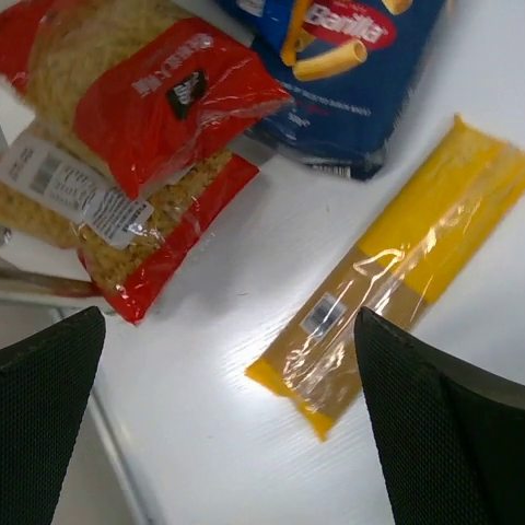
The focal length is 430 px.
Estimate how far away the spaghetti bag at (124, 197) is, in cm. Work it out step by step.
Actual size ≈ 17.3 cm
Endpoints: (26, 130), (193, 245)
Apparent size = √((193 − 26)² + (245 − 130)²) = 203 px
Depth = focal length × actual size ÷ apparent size = 430 × 17.3 ÷ 203 = 36.6 cm
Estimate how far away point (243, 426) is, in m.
0.404
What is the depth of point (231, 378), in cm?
41.4
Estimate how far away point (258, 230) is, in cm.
42.8
